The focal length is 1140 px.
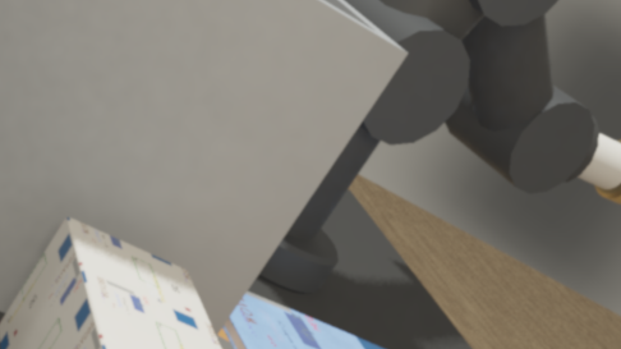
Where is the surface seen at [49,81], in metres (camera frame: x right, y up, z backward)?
(-0.124, 0.044, -0.537)

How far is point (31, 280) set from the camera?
1.815 feet

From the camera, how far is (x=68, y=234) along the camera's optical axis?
0.538 m

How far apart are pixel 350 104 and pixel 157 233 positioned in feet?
0.397

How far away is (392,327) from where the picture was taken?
0.973 meters

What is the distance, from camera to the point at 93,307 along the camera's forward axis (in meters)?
0.479

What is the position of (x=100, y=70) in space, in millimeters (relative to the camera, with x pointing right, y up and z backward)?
(-101, 50, -543)

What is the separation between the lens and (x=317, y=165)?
0.609 metres

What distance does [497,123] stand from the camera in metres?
1.050

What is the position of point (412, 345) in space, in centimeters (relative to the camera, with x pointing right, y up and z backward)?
(8.3, -14.1, -96.1)

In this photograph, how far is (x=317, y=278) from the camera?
899 millimetres

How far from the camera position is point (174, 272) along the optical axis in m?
0.570

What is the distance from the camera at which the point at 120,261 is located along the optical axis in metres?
0.541
